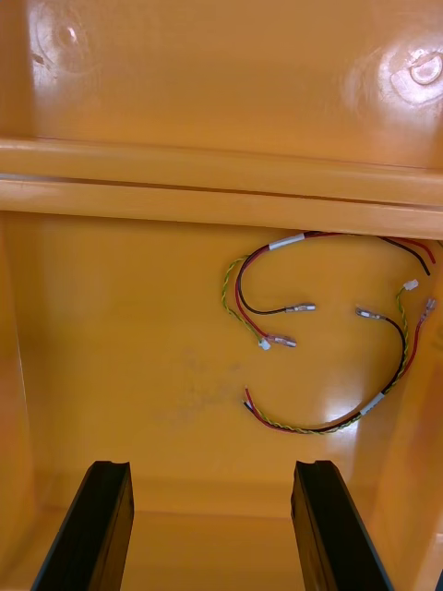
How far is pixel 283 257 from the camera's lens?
24.8 cm

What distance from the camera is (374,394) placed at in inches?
11.20

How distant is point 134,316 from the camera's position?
26.1cm

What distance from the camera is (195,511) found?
1.061 feet

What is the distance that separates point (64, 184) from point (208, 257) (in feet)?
0.346

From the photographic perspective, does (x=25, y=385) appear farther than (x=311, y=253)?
Yes

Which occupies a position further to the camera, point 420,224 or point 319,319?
point 319,319

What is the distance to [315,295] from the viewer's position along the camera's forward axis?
0.257m

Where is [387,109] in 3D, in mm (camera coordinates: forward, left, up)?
(219, -106, 113)

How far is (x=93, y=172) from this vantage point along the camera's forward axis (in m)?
0.168

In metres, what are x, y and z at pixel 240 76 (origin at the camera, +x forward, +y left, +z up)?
(0.212, -0.016, 0.128)

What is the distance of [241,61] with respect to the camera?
0.209m

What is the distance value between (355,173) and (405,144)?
0.085 metres

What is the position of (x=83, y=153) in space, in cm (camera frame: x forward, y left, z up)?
(16.6, 5.9, 6.5)

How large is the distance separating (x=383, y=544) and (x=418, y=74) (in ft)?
1.167

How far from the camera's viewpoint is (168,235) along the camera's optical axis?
9.54 inches

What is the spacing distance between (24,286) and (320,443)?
260 mm

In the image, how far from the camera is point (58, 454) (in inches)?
11.86

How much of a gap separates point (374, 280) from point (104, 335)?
0.196m

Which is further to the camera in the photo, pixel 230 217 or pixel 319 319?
pixel 319 319

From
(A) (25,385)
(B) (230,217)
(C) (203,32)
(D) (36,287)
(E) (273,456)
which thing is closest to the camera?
(B) (230,217)

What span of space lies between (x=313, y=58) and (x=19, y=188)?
17.7 cm

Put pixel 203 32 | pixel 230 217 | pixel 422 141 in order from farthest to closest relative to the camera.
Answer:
pixel 422 141 → pixel 203 32 → pixel 230 217
